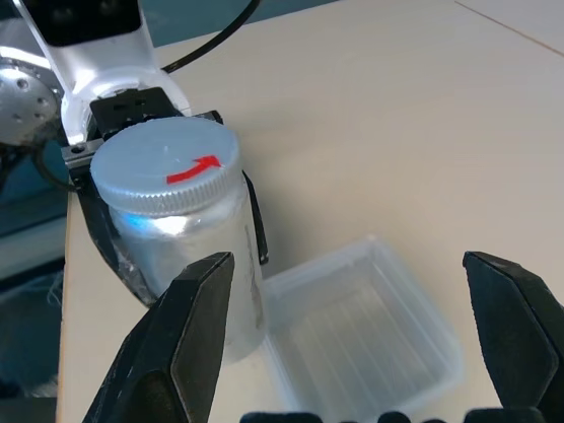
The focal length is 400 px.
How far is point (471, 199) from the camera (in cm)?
34.5
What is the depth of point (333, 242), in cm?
32.4
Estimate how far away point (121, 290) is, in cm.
30.3
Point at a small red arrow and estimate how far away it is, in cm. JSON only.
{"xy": [208, 161], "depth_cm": 13.5}
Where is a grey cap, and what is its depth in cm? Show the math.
Position in the image: (165, 166)
Edge pixels: (92, 175), (238, 158)
Span in pixels = √((238 - 92)² + (175 - 158)²) = 147 px
True span ≈ 4.9 cm
Depth = focal length · true span / span in pixels = 400 · 4.9 / 147 = 13.3 cm
